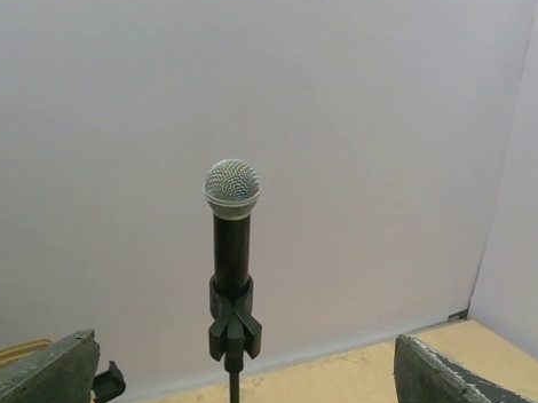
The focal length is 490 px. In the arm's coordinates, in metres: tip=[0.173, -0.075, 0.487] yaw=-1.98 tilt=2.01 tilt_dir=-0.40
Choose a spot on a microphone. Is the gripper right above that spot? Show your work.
Microphone: pixel (234, 226)
Where the gripper would land: below the picture
Error right in the picture ≈ -0.025 m
Error up in the picture ≈ 0.305 m
Picture right, in the arm's axes = (cos(yaw), sin(yaw)) = (cos(-1.98), sin(-1.98)) = (-0.398, -0.917)
Picture up, in the arm's axes = (-sin(yaw), cos(yaw)) = (0.917, -0.398)
Move = error right · picture right + error up · picture up = -0.025 · (-0.398, -0.917) + 0.305 · (0.917, -0.398) = (0.290, -0.098) m
Goal = tip + move = (0.173, -0.075) + (0.290, -0.098) = (0.463, -0.173) m
Length of the move = √(0.290² + (-0.098)²) = 0.306 m
Lined up (within 0.02 m)? 0.306 ≥ 0.02, so no
